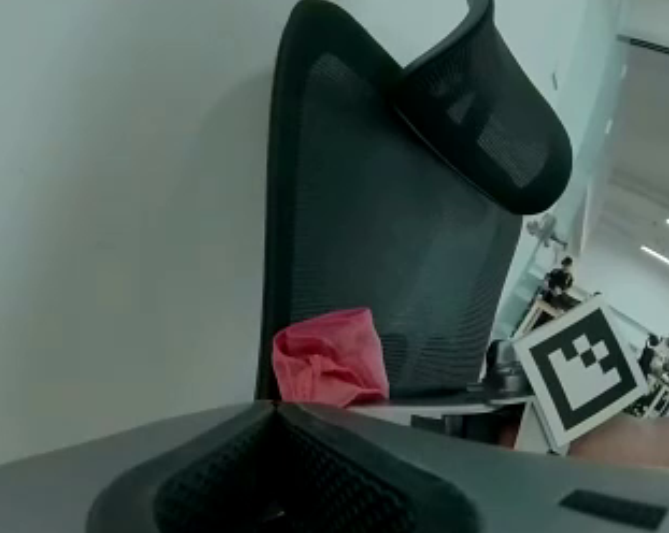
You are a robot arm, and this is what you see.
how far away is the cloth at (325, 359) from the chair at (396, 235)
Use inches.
~6.5 inches

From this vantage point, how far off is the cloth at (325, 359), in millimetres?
~225 millimetres

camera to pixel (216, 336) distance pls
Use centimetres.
~35.2 centimetres

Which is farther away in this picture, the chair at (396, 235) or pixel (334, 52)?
the chair at (396, 235)

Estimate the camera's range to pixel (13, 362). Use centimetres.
~20.2 centimetres

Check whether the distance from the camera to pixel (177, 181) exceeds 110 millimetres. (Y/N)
Y

